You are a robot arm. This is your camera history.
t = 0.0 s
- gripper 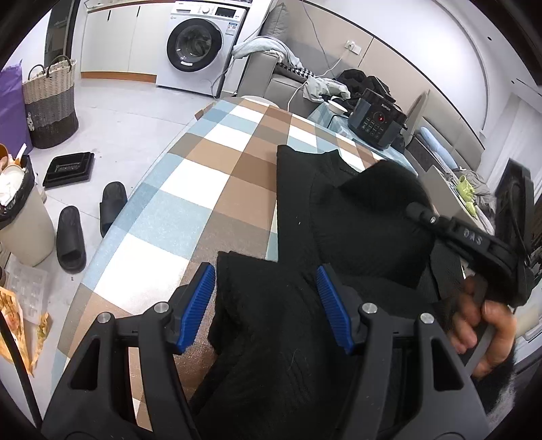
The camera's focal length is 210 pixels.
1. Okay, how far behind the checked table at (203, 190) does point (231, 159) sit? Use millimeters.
Along the optical axis, point (231, 159) is offset behind the checked table at (203, 190) by 62 mm.
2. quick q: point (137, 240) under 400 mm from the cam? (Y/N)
Y
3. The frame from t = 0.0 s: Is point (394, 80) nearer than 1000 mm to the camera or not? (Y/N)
N
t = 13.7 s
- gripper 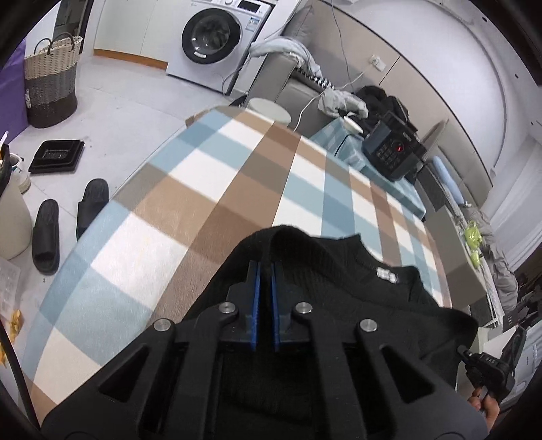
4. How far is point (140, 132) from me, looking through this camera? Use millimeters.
The scene depth at point (140, 132) is 996 mm.
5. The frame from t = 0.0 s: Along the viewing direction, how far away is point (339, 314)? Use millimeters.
In camera coordinates, point (339, 314) has a depth of 75 mm.
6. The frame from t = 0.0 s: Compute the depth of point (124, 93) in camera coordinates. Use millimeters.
The distance between the camera and point (124, 93) comes out to 1414 mm.
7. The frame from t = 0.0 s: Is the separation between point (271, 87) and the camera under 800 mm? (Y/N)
N
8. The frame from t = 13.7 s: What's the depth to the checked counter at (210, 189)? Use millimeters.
By my estimate, the checked counter at (210, 189) is 256 mm from the camera.
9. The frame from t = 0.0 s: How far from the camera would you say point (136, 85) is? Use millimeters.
Seen from the camera, point (136, 85) lies at a depth of 1562 mm.
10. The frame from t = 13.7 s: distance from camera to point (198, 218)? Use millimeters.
The estimated depth of point (198, 218) from the camera is 224 mm.
